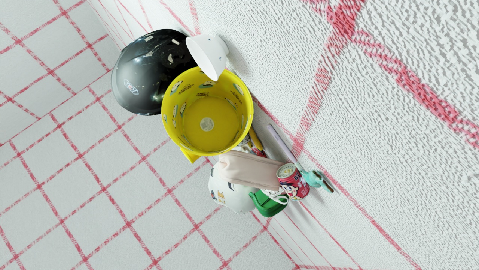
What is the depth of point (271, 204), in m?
1.252
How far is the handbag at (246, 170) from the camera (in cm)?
108.2
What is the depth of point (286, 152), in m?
0.913
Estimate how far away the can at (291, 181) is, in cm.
97.7
